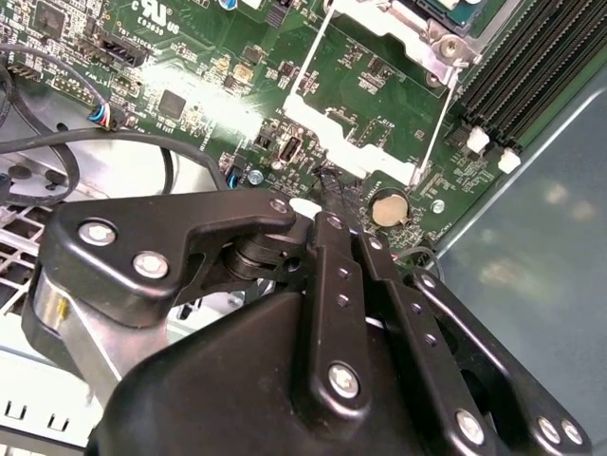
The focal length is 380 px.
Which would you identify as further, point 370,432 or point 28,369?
point 28,369

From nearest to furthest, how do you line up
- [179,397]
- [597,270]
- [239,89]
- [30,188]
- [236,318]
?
[179,397]
[236,318]
[597,270]
[239,89]
[30,188]

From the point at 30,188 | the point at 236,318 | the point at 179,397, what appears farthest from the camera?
the point at 30,188

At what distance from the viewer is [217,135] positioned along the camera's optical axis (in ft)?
0.61

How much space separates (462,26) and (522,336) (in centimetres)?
13.3

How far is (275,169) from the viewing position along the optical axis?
19.6 centimetres

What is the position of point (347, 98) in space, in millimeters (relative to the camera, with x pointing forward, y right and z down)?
(177, 22, -60)

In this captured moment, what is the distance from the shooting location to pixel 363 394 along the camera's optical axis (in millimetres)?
62

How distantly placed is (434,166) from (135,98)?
152mm

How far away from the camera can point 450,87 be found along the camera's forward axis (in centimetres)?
16.9

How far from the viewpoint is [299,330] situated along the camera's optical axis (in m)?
0.08

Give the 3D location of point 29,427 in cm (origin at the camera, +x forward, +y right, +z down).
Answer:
(17.7, -12.9, 9.6)

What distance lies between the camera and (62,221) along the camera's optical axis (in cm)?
6.9

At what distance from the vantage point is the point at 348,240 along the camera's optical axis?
11.9 centimetres

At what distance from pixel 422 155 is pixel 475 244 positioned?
5.4cm

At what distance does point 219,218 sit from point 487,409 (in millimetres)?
84

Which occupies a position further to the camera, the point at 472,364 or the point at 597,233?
the point at 597,233

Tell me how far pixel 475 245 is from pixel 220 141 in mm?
142

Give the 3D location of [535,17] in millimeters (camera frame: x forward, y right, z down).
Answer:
(158, 99, -88)

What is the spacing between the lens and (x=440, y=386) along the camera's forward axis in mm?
71

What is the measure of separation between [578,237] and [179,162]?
0.19 meters

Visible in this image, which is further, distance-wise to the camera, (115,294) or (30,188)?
(30,188)

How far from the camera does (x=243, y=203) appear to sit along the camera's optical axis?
0.11 meters
